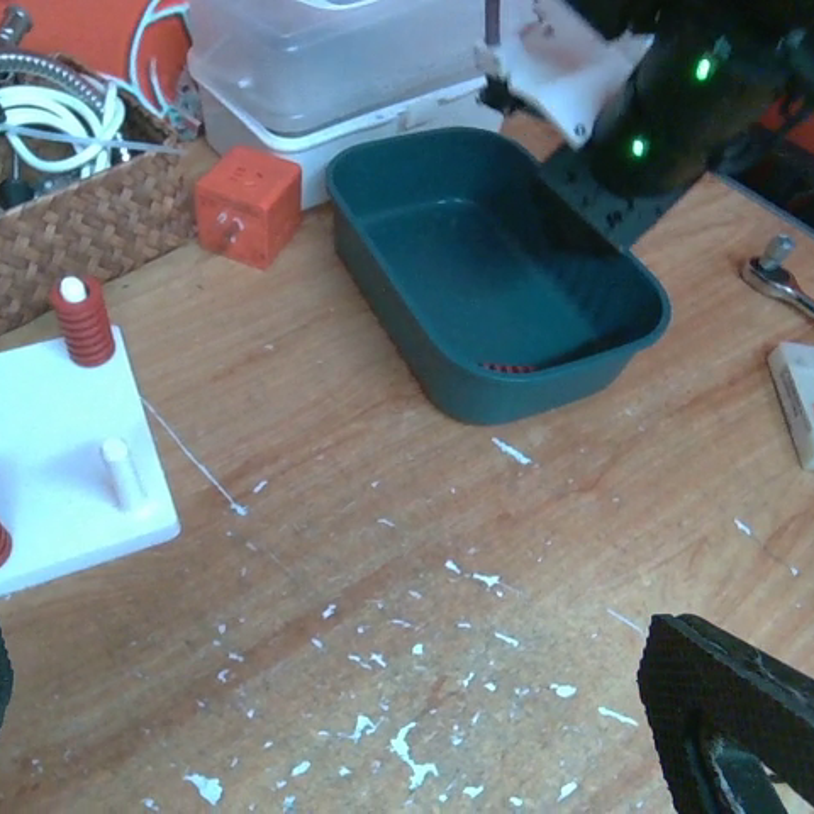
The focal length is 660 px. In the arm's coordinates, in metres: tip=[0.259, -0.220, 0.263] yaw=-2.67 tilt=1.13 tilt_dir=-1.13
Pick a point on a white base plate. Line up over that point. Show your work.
White base plate: at (44, 450)
Going straight down, the gripper lands: below the picture
Error right in the picture ~ -0.152 m
Error up in the picture ~ 0.192 m
Picture right, in the arm's axes = (cos(yaw), sin(yaw)) = (cos(-2.67), sin(-2.67)) = (-0.891, -0.454)
Picture up, in the arm's axes = (-sin(yaw), cos(yaw)) = (0.454, -0.891)
Move = error right * picture right + error up * picture up = -0.152 * (-0.891, -0.454) + 0.192 * (0.454, -0.891) = (0.223, -0.102) m
Goal = tip + move = (0.259, -0.220) + (0.223, -0.102) = (0.482, -0.322) m
Distance to move = sqrt(0.223**2 + (-0.102)**2) = 0.245 m
Lined up to begin with (within 0.02 m)? 0.245 >= 0.02, so no
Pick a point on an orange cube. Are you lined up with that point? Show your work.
Orange cube: at (248, 204)
Going straight down, the gripper lands: below the picture
Error right in the picture ~ -0.044 m
Error up in the picture ~ 0.372 m
Picture right, in the arm's axes = (cos(yaw), sin(yaw)) = (cos(-2.67), sin(-2.67)) = (-0.891, -0.454)
Picture up, in the arm's axes = (-sin(yaw), cos(yaw)) = (0.454, -0.891)
Move = error right * picture right + error up * picture up = -0.044 * (-0.891, -0.454) + 0.372 * (0.454, -0.891) = (0.208, -0.311) m
Goal = tip + move = (0.259, -0.220) + (0.208, -0.311) = (0.467, -0.531) m
Distance to move = sqrt(0.208**2 + (-0.311)**2) = 0.374 m
Lined up (within 0.02 m)? 0.374 >= 0.02, so no
